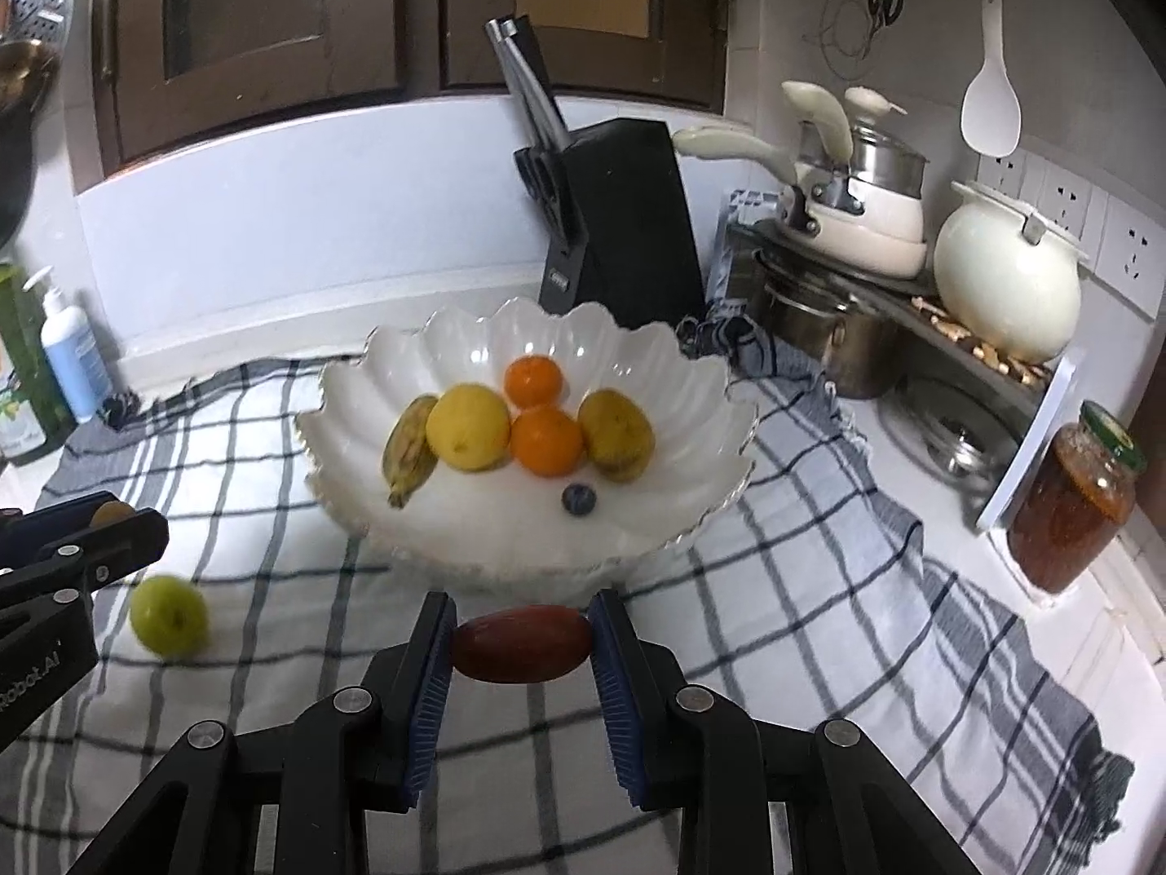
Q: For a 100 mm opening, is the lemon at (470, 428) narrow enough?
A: yep
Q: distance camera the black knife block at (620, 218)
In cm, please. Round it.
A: approx. 39 cm
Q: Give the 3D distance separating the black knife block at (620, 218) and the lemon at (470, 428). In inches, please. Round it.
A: approx. 9 in
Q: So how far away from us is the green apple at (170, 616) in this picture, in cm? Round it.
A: approx. 21 cm
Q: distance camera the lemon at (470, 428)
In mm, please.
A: approx. 310 mm
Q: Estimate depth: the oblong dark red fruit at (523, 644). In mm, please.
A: approx. 109 mm
